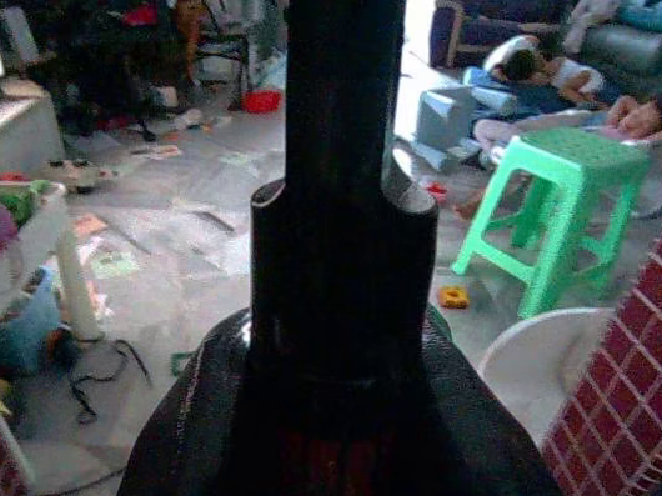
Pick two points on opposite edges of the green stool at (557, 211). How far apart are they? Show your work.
Real size ~ 41.9 cm
Endpoints: (526, 283), (591, 136)
Size in the image = sqrt((591 - 526)**2 + (283 - 136)**2) = 161 px
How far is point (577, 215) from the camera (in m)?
1.22
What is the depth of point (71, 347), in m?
1.19
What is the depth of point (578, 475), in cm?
73.0
